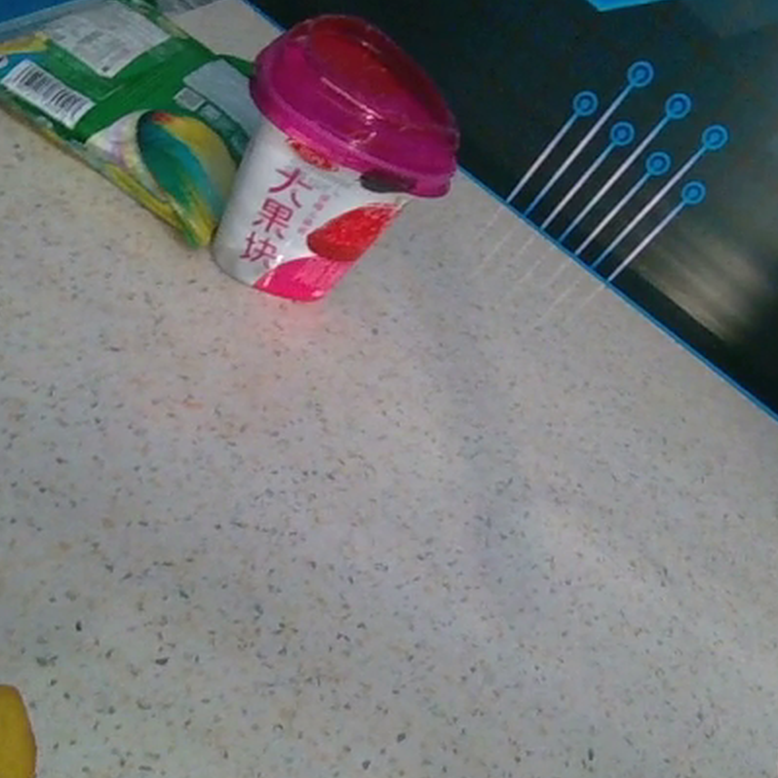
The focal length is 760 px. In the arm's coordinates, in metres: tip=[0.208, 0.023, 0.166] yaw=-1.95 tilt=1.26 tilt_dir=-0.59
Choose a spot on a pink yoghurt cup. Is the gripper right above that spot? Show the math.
Pink yoghurt cup: pixel (336, 158)
Where the gripper would land: below the picture
Error right in the picture: about 0.008 m
Error up in the picture: about 0.256 m
Picture right, in the arm's axes = (cos(yaw), sin(yaw)) = (cos(-1.95), sin(-1.95)) = (-0.370, -0.929)
Picture up, in the arm's axes = (-sin(yaw), cos(yaw)) = (0.929, -0.370)
Move = error right * picture right + error up * picture up = 0.008 * (-0.370, -0.929) + 0.256 * (0.929, -0.370) = (0.235, -0.102) m
New position = tip + move = (0.208, 0.023) + (0.235, -0.102) = (0.443, -0.079) m
Length of the move = sqrt(0.235^2 + (-0.102)^2) = 0.256 m
Lined up (within 0.02 m)? 0.256 >= 0.02, so no
